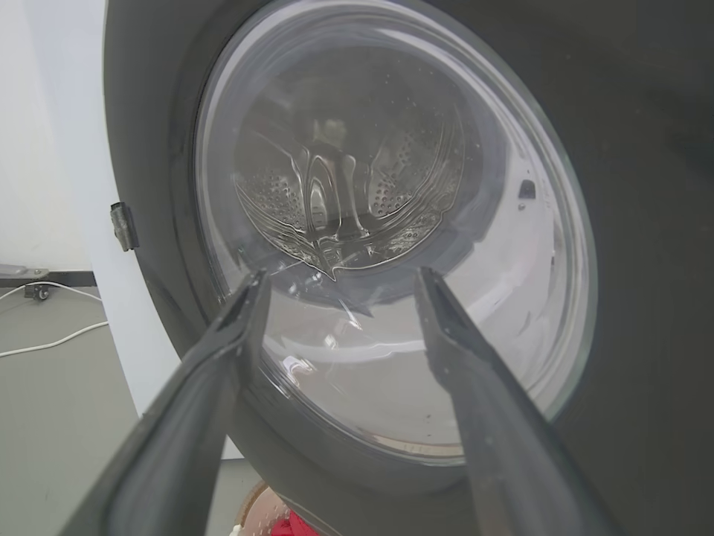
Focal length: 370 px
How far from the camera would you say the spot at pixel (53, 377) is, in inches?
30.5 in
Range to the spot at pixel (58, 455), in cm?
61.8 cm
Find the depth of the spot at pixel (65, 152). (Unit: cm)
34.3 cm
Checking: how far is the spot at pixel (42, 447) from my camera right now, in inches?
24.8 in
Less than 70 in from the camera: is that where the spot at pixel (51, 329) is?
yes
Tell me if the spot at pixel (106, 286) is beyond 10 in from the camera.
yes
